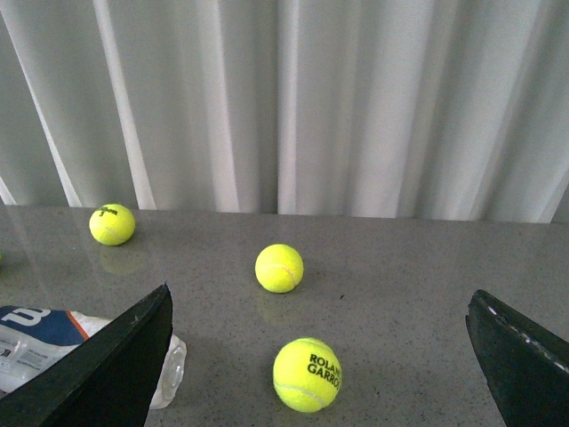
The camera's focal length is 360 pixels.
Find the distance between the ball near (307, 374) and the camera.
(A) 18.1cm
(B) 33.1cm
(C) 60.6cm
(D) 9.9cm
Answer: B
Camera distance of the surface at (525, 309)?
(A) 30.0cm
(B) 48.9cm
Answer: B
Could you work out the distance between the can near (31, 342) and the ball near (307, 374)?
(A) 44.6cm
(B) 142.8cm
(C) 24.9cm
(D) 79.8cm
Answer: C
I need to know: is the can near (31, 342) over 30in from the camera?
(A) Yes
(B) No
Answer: B
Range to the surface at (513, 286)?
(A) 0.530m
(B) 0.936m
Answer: A
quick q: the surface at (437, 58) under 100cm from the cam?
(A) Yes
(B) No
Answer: A
